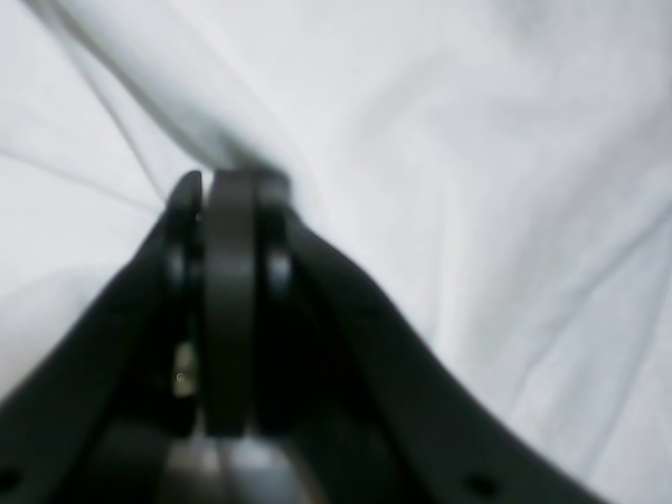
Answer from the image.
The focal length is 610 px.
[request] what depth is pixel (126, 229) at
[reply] 0.122 m
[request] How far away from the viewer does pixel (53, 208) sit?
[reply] 0.120 m
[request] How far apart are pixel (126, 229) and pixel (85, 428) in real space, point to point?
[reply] 0.068 m
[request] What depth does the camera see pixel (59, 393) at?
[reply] 0.066 m
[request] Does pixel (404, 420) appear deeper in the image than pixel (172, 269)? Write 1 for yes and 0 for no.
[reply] 0
